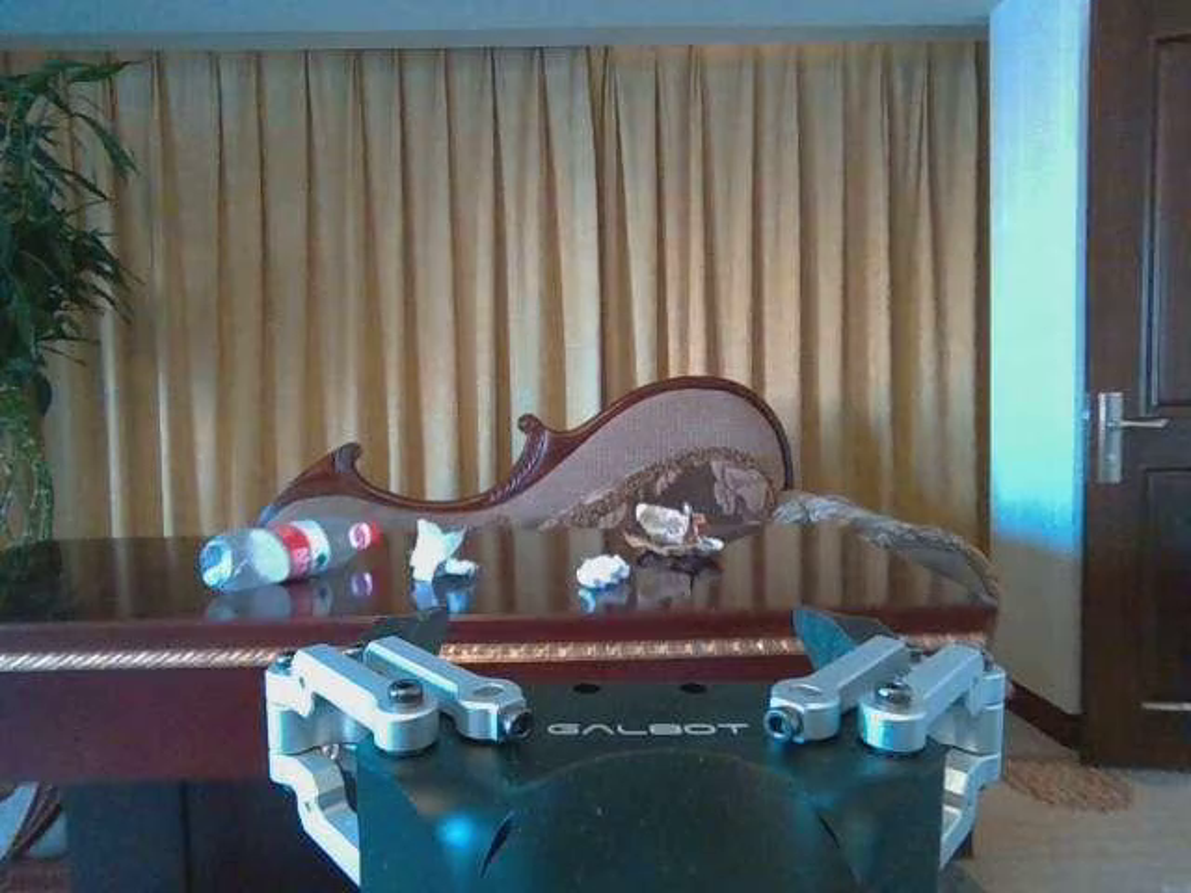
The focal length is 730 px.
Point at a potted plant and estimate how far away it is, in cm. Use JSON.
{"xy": [60, 270], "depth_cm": 214.7}
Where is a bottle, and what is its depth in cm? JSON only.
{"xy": [254, 557], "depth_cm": 73.8}
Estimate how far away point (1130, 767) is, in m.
1.921
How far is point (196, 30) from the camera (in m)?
2.453
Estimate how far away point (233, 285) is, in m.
2.742
